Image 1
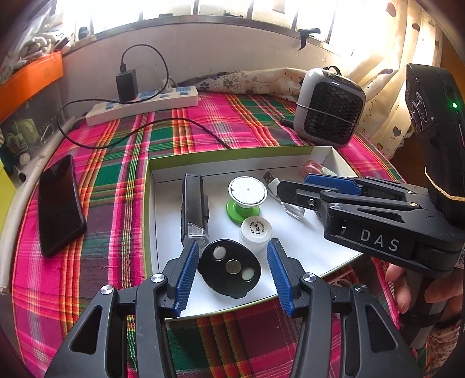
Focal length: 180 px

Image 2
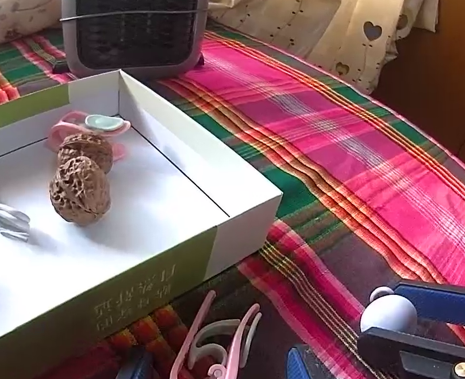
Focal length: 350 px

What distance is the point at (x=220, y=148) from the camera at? 16.8 cm
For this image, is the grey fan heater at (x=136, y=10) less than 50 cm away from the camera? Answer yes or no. yes
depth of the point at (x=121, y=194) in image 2 17.9 cm
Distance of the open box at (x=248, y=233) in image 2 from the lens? 14.8 cm
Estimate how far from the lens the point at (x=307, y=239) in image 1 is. 16.7 cm
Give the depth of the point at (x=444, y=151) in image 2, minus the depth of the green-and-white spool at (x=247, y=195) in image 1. 17.5 cm
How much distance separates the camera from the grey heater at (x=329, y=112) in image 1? 23.8 cm
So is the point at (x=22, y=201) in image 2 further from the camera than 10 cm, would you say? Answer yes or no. yes
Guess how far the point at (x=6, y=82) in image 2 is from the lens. 28.0 cm
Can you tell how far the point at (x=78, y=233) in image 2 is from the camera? 15.6 cm
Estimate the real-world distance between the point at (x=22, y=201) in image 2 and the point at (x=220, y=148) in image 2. 10.7 cm
